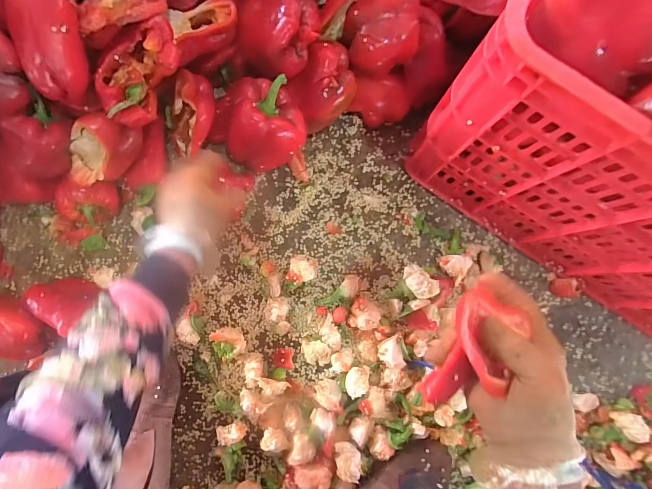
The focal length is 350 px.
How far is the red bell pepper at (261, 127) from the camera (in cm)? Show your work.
Edge pixels: (263, 78), (263, 172)
Physical span ≈ 13.7 cm
Span in the image = 172 − 78 = 94 px
Distance = focal length × physical span / span in the image = 350 × 13.7 / 94 = 51.0 cm
